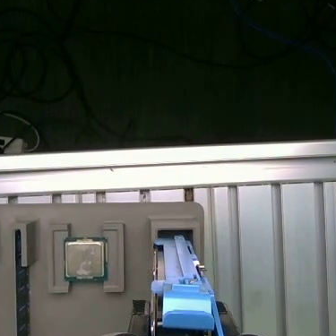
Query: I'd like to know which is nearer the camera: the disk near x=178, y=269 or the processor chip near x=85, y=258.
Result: the disk
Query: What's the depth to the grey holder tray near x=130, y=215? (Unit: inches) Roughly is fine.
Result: 12 inches
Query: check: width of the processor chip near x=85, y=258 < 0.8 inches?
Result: nope
